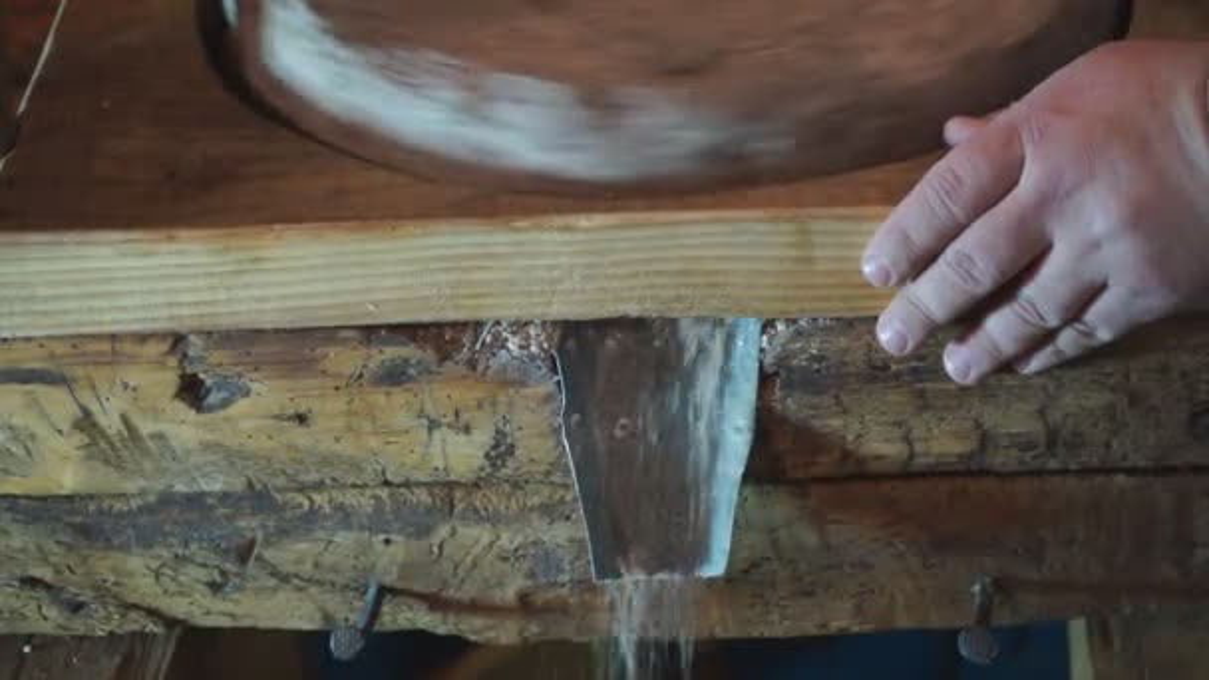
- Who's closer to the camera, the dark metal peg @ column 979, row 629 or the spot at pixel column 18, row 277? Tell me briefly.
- Closer: the spot at pixel column 18, row 277
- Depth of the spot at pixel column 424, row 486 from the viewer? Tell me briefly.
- The camera is 0.921m from the spot at pixel column 424, row 486.
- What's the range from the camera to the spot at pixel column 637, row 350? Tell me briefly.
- Looks like 0.857m.
